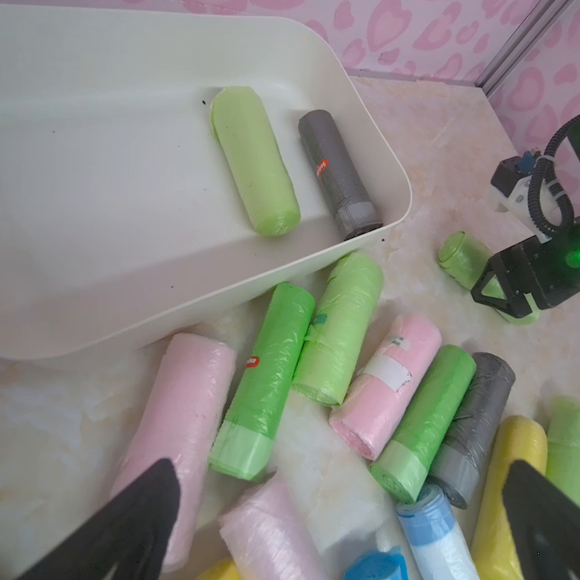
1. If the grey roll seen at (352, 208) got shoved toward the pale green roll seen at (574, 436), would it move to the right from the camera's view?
Yes
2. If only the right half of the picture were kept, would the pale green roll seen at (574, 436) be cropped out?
No
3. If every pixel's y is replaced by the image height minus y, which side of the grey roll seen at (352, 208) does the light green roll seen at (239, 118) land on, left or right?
Left
